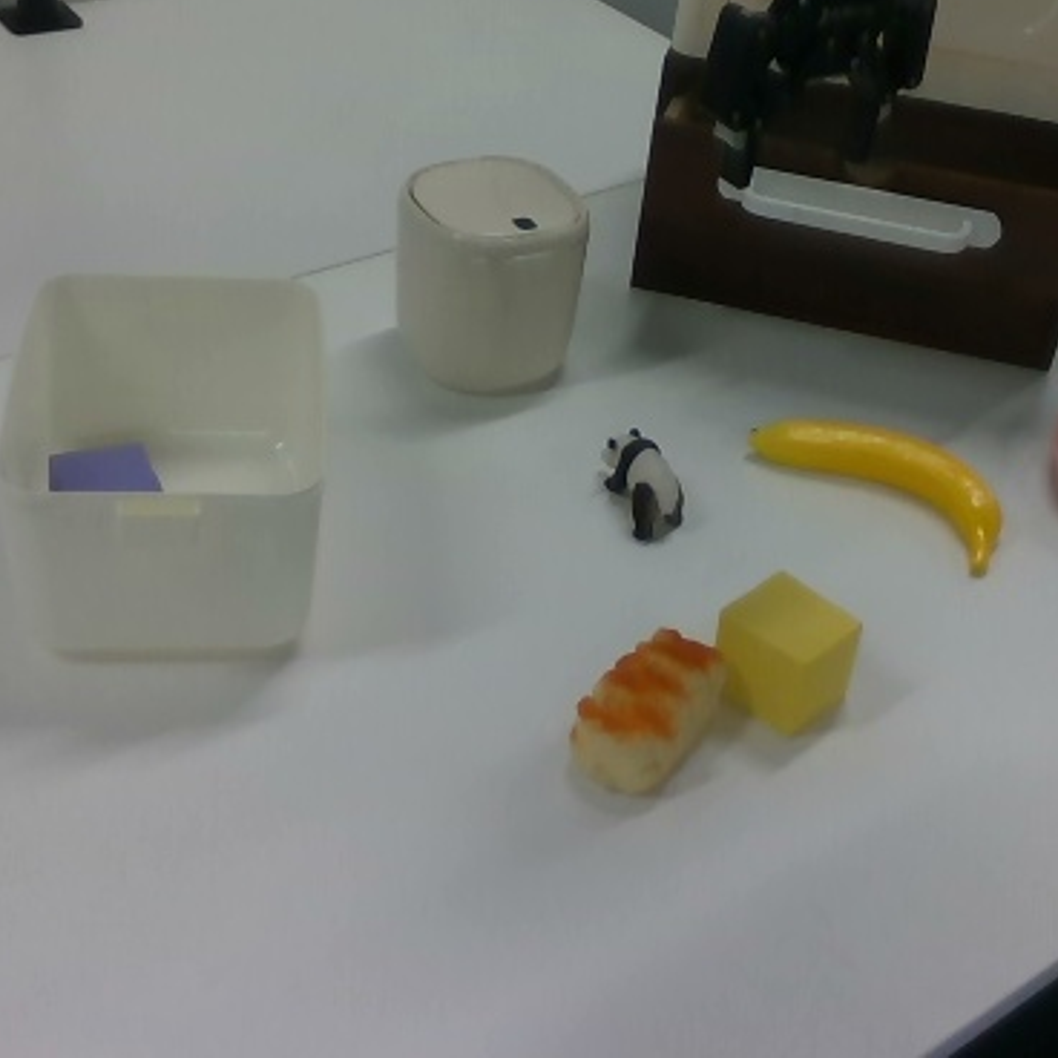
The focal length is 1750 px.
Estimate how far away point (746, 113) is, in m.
0.960
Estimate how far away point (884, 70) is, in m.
0.990
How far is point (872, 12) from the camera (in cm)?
96.9
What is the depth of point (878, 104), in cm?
101.9
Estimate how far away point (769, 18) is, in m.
0.936
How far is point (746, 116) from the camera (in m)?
0.960
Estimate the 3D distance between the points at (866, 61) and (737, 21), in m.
0.092
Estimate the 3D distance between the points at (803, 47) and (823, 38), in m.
0.012
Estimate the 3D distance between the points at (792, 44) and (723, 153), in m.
0.073
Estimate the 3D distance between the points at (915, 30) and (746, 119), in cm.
12.1
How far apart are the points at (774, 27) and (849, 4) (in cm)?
4.1
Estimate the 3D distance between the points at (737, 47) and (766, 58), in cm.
4.8
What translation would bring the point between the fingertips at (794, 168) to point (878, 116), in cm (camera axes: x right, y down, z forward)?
4.8, -3.0, 0.0
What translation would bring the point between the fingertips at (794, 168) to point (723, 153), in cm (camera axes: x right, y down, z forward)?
-4.6, -0.4, -3.6
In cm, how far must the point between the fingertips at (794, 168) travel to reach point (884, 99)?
6.4
